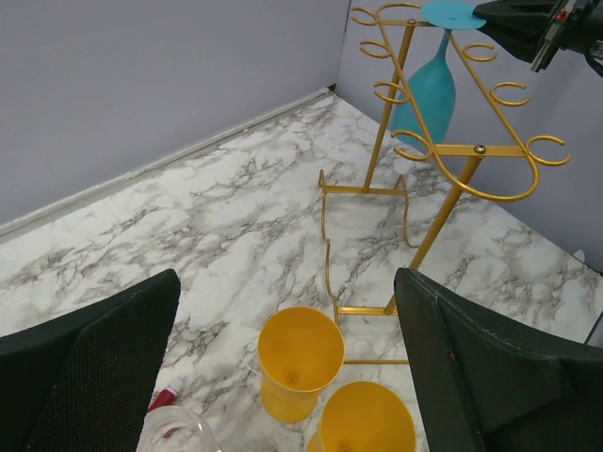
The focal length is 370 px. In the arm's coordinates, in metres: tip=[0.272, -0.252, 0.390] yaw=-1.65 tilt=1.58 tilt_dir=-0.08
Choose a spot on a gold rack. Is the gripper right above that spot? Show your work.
Gold rack: at (476, 153)
Spot straight below the gripper: (263, 449)
Offset right in the picture ≈ 0.150 m
Offset up in the picture ≈ 0.150 m
Picture right, in the arm's axes = (cos(yaw), sin(yaw)) = (cos(-1.65), sin(-1.65)) = (-0.079, -0.997)
Picture up, in the arm's axes = (-sin(yaw), cos(yaw)) = (0.997, -0.079)
Move = offset right × picture right + offset up × picture up = 0.150 × (-0.079, -0.997) + 0.150 × (0.997, -0.079) = (0.138, -0.161) m
New position = tip + move = (0.272, -0.252) + (0.138, -0.161) = (0.410, -0.413) m
Distance to move = √(0.138² + (-0.161)²) = 0.212 m
Lined up (within 0.02 m)? 0.212 ≥ 0.02, so no
